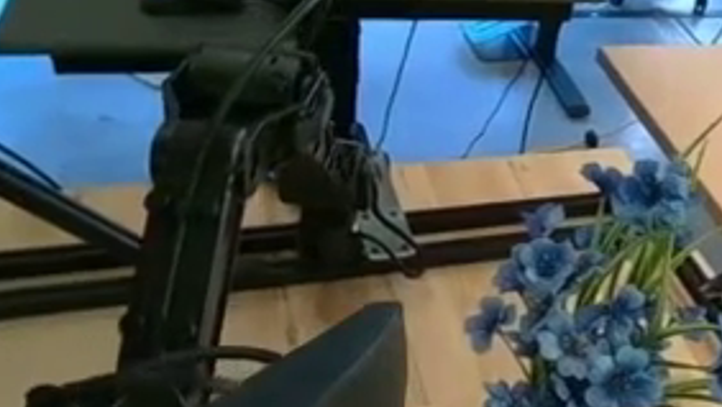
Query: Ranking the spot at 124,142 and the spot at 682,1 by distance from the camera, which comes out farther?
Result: The spot at 682,1
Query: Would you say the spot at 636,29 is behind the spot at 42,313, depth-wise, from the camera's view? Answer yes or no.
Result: Yes
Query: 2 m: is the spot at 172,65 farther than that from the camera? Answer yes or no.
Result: No
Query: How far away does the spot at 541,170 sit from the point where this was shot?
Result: 1.029 m
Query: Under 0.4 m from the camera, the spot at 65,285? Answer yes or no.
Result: No
